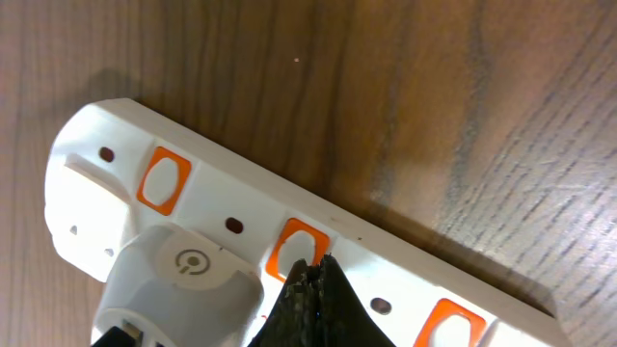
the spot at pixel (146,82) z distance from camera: 128 millimeters
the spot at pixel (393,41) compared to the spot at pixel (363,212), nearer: the spot at pixel (393,41)
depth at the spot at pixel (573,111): 88 millimeters
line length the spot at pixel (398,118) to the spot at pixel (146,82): 102 millimeters
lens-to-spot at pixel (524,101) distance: 91 millimeters
